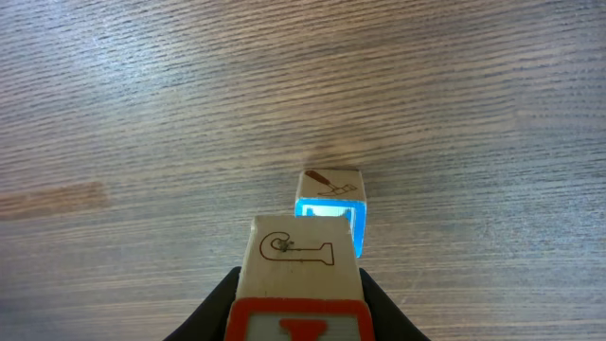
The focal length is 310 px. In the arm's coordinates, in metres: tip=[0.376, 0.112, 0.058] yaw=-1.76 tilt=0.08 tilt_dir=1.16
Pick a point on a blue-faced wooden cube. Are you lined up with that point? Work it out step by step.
Blue-faced wooden cube: pixel (332, 206)
Where the gripper would land: (306, 218)
Offset right in the image ≈ 0.010 m
Offset up in the image ≈ 0.005 m
Image right, in the arm's axes = (cos(yaw), sin(yaw)) = (cos(-1.76), sin(-1.76)) = (-0.188, -0.982)
Image up, in the arm's axes = (-sin(yaw), cos(yaw)) = (0.982, -0.188)
Move = offset right × image right + offset up × image up = 0.010 × (-0.188, -0.982) + 0.005 × (0.982, -0.188) = (0.003, -0.011) m
Target = tip + move = (0.376, 0.112) + (0.003, -0.011) = (0.379, 0.101) m
Distance to move = √(0.003² + (-0.011)²) = 0.011 m
Lined up (within 0.02 m)? 0.011 < 0.02, so yes
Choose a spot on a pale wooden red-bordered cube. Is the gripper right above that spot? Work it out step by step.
Pale wooden red-bordered cube: pixel (299, 254)
Where the gripper would land: (306, 218)
Offset right in the image ≈ 0.001 m
Offset up in the image ≈ 0.017 m (as if seen from straight overhead; perspective puts the point's pixel below the landing spot)
Image right, in the arm's axes = (cos(yaw), sin(yaw)) = (cos(-1.76), sin(-1.76)) = (-0.188, -0.982)
Image up, in the arm's axes = (-sin(yaw), cos(yaw)) = (0.982, -0.188)
Move = offset right × image right + offset up × image up = 0.001 × (-0.188, -0.982) + 0.017 × (0.982, -0.188) = (0.017, -0.004) m
Target = tip + move = (0.376, 0.112) + (0.017, -0.004) = (0.393, 0.108) m
Distance to move = √(0.017² + (-0.004)²) = 0.017 m
Lined up (within 0.02 m)? 0.017 < 0.02, so yes
